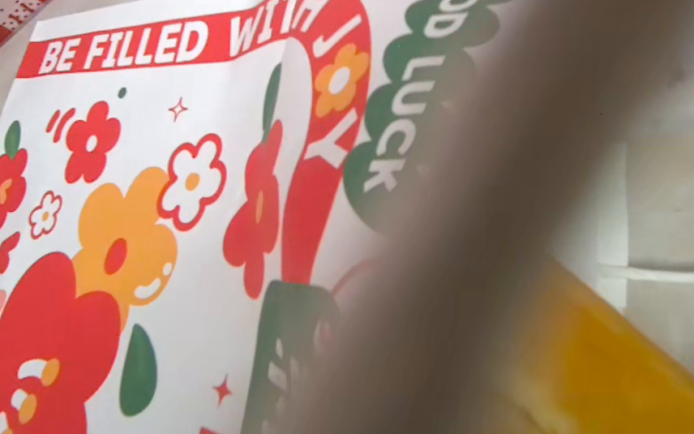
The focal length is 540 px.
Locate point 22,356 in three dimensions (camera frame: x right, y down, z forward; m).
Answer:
(-0.120, 0.047, 0.202)

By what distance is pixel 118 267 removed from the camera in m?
0.19

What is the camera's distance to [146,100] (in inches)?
8.34

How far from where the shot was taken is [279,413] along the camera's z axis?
0.16 m

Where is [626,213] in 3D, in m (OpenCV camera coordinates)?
(0.111, -0.003, 0.227)

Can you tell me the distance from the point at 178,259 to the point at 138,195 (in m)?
0.03

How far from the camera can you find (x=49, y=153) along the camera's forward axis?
0.23 metres

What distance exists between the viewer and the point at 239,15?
20.2cm

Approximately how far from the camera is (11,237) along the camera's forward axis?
22.8cm

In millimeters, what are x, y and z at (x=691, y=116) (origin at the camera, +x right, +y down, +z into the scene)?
(137, -39, 224)

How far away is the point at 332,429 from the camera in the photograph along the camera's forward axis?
0.507 feet

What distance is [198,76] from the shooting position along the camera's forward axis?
0.660 ft

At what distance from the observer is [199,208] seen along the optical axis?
0.18m

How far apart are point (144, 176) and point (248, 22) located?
0.218 ft

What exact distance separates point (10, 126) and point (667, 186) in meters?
0.29
